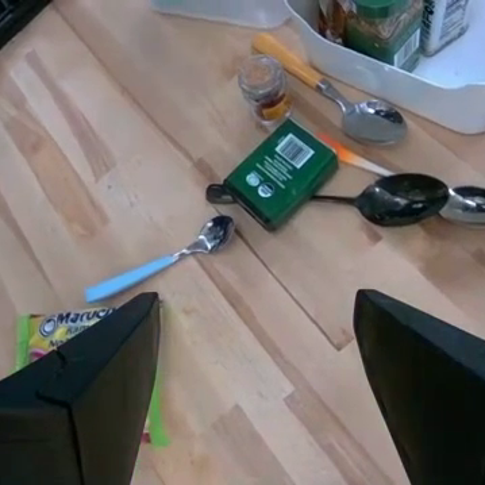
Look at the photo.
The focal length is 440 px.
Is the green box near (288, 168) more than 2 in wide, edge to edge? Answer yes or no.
yes
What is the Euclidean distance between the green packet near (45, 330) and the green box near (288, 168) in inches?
about 10.0 in
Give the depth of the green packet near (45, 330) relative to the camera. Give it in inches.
about 15.3 in
